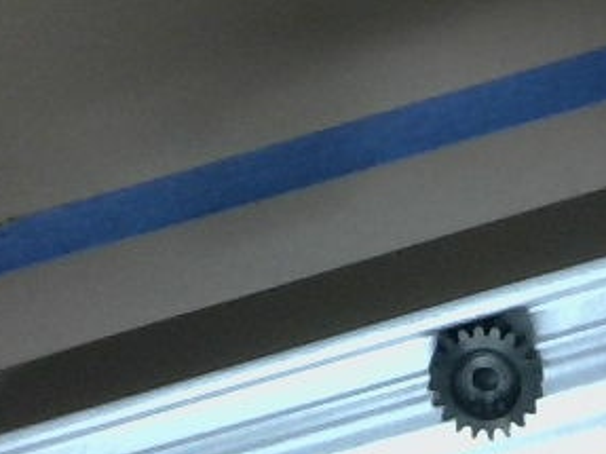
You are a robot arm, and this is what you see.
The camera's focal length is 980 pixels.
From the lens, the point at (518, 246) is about 19.1 cm away.
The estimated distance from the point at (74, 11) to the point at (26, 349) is 7.0 cm.
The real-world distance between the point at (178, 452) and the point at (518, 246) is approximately 8.1 cm.
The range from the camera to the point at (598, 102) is 18.2 cm.
